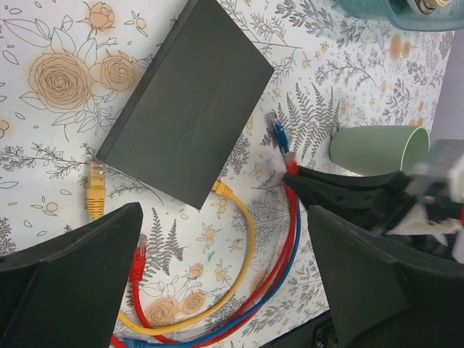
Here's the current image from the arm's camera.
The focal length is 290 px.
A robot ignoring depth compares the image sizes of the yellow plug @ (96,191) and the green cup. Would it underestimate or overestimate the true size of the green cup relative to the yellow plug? underestimate
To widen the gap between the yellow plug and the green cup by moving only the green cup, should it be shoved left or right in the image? right
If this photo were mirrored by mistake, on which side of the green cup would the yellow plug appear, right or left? right
